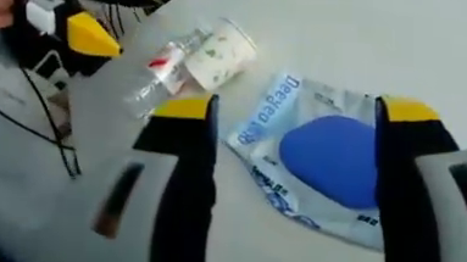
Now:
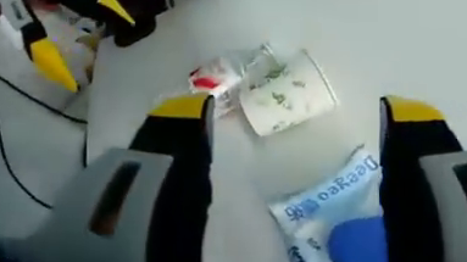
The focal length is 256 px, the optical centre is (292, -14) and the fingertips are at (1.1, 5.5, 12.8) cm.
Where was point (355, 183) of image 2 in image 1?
[285, 100]
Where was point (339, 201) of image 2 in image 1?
[278, 119]
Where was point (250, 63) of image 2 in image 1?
[189, 42]
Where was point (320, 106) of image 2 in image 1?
[243, 51]
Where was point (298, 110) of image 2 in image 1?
[227, 57]
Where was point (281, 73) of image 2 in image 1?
[209, 37]
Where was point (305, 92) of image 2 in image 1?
[229, 43]
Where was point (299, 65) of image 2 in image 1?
[221, 27]
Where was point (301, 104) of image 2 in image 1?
[229, 52]
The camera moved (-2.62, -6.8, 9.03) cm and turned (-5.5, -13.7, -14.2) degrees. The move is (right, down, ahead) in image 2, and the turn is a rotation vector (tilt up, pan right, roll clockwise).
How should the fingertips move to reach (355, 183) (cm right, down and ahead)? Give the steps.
In image 1: (285, 100)
Lens distortion: too large to triangulate
Estimated depth ≈ 16.1 cm
Right of the camera ≈ 5.2 cm
Down from the camera ≈ 16.3 cm
Offset = (right, down, depth) - fingertips = (5.2, 16.3, 16.1) - (1.1, 5.5, 12.8) = (4.1, 10.8, 3.3) cm
Is that point where the fingertips would close? no
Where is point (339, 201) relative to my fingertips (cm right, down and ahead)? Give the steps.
In image 1: (278, 119)
Lens distortion: too large to triangulate
Estimated depth ≈ 15.3 cm
Right of the camera ≈ 3.9 cm
Down from the camera ≈ 17.8 cm
Offset = (right, down, depth) - fingertips = (3.9, 17.8, 15.3) - (1.1, 5.5, 12.8) = (2.8, 12.3, 2.5) cm
Is that point where the fingertips would close? no
